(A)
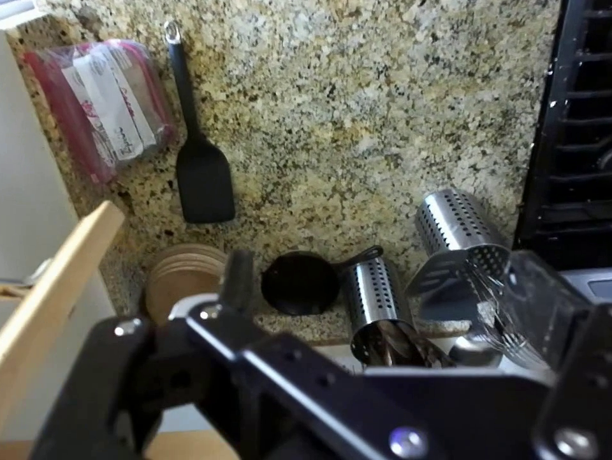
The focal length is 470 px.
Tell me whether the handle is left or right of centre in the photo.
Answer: left
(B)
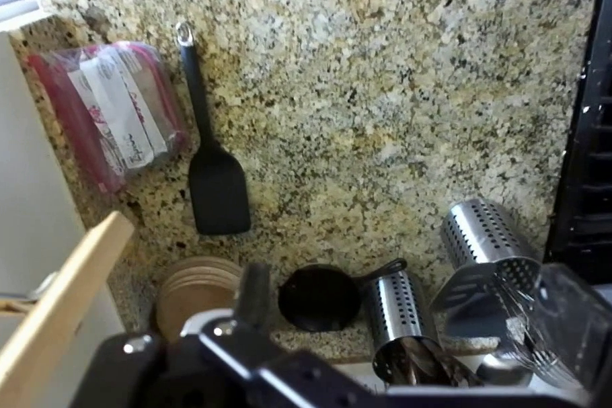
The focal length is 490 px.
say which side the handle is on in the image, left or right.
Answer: left
